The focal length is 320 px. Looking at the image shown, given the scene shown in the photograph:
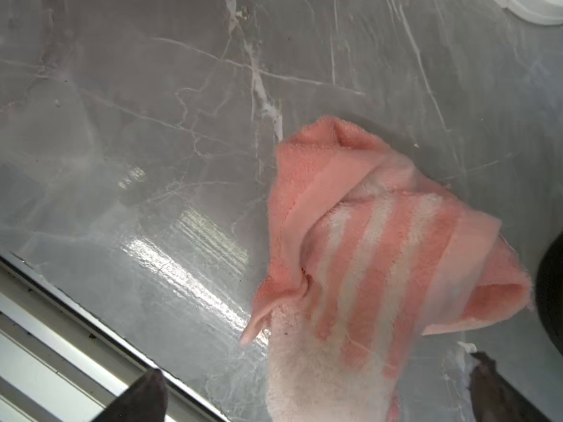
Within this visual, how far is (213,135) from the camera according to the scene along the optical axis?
8.32 inches

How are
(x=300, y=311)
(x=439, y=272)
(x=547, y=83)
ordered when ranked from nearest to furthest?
(x=439, y=272) < (x=300, y=311) < (x=547, y=83)

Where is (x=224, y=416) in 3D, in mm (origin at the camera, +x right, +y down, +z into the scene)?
(-34, 120, 211)

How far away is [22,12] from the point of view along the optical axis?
21.9cm

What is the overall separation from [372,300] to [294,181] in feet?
0.204

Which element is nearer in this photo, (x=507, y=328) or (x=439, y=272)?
(x=439, y=272)

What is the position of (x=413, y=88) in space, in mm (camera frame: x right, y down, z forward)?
(88, -76, 202)

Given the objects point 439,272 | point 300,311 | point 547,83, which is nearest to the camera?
point 439,272

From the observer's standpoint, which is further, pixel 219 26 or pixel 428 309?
pixel 219 26

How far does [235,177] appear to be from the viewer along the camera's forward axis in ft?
0.690

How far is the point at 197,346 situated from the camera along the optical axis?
8.35 inches

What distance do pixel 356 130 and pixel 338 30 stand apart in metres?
0.079

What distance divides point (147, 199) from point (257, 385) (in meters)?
0.129

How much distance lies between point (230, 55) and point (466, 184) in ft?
0.569

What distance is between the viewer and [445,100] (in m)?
0.201

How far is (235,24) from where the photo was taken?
0.690 ft

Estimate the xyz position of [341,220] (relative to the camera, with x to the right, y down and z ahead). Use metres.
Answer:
(0.028, 0.004, 0.147)

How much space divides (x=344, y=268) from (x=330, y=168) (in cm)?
4.4

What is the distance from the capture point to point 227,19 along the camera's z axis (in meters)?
0.211

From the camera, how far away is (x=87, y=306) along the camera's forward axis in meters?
0.218

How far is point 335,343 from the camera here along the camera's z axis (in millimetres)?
148

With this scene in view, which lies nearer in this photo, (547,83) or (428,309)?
(428,309)

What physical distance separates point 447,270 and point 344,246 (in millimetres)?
47
